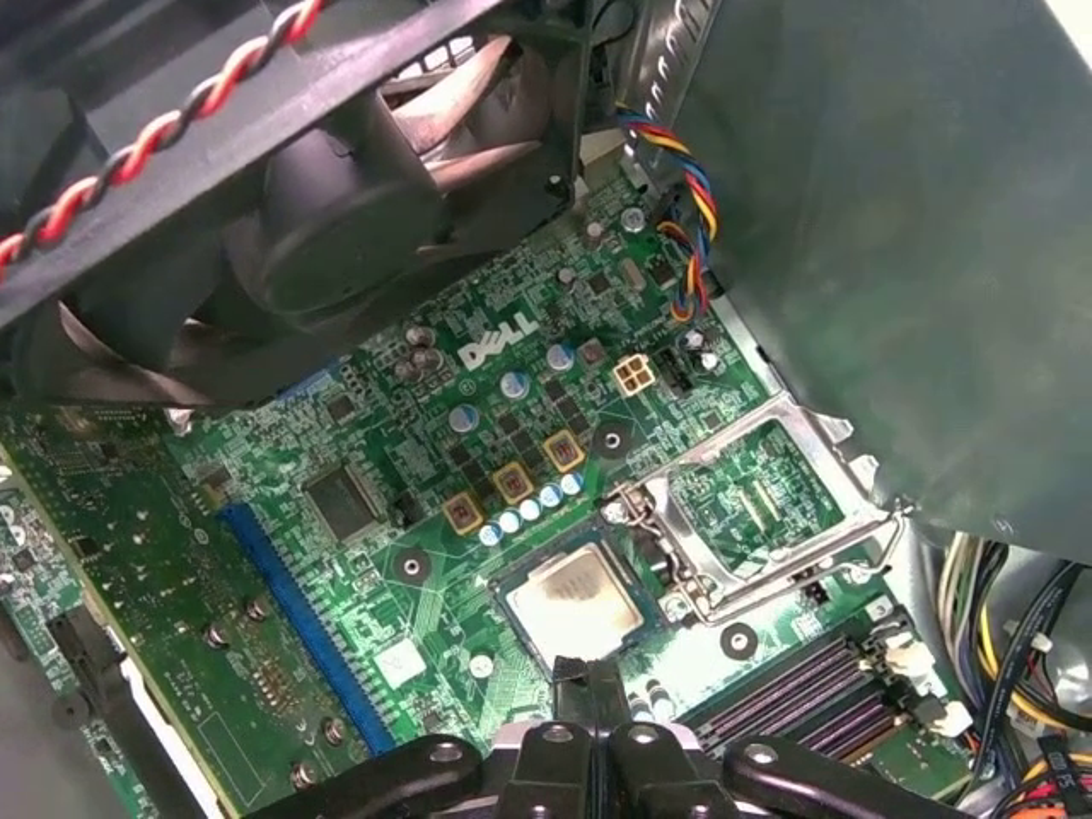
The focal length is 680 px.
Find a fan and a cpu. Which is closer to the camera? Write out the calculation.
Fan: pixel (377, 190), depth ≈ 10.6 cm
Cpu: pixel (579, 598), depth ≈ 20.8 cm
Compare the depths: 10.6 < 20.8
Answer: fan
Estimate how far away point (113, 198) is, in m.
0.071
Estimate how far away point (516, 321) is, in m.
0.216
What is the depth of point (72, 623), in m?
0.205
